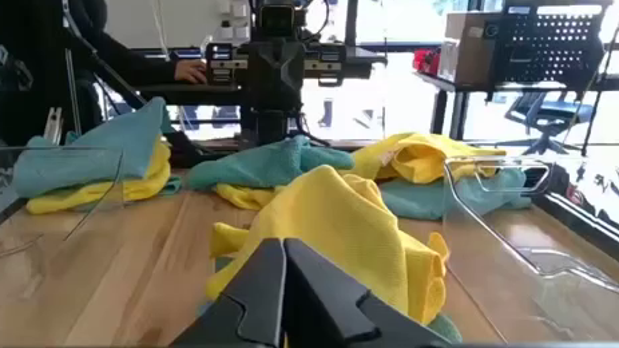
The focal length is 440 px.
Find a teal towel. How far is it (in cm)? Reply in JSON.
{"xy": [262, 167], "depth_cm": 63.9}
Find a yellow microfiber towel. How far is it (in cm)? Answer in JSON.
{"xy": [408, 155], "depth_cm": 62.6}
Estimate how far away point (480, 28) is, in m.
1.73
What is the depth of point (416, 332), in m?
0.06
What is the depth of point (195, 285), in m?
0.43
